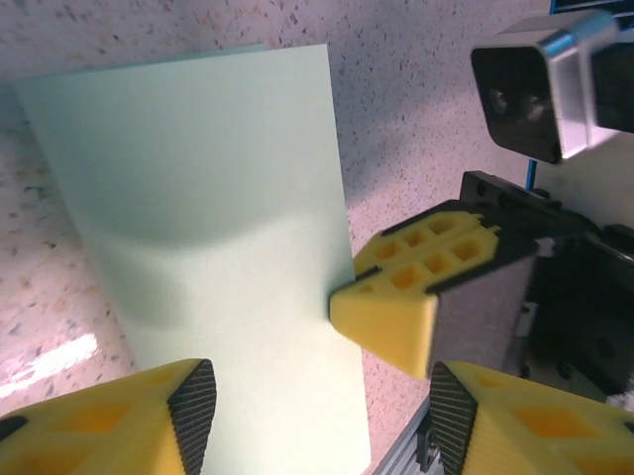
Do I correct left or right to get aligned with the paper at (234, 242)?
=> left
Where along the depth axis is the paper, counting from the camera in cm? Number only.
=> 11.3
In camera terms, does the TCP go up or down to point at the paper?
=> up
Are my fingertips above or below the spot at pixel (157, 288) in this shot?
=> below
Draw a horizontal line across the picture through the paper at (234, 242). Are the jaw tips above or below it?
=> below
